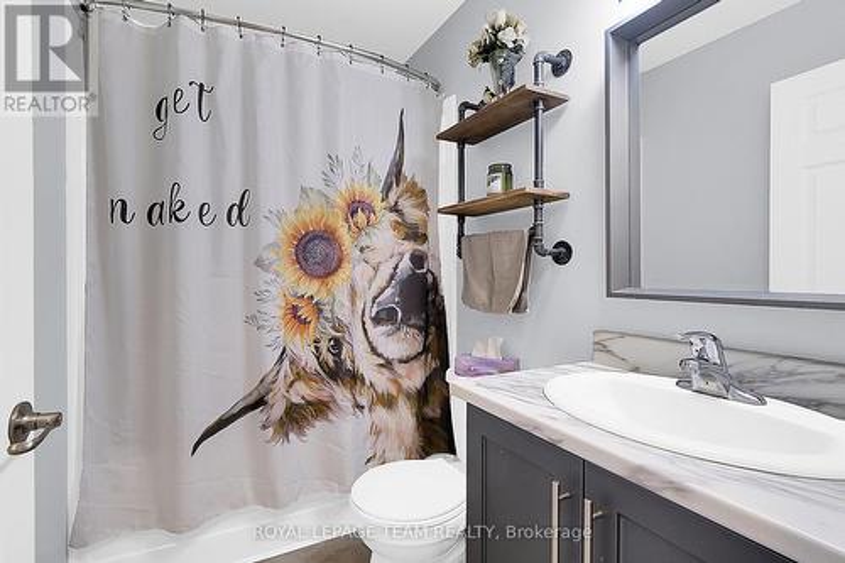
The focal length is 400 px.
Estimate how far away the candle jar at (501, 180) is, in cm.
148.9
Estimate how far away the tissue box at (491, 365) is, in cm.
154.4
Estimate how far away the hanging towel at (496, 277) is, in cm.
149.2
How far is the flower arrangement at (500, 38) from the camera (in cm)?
136.6
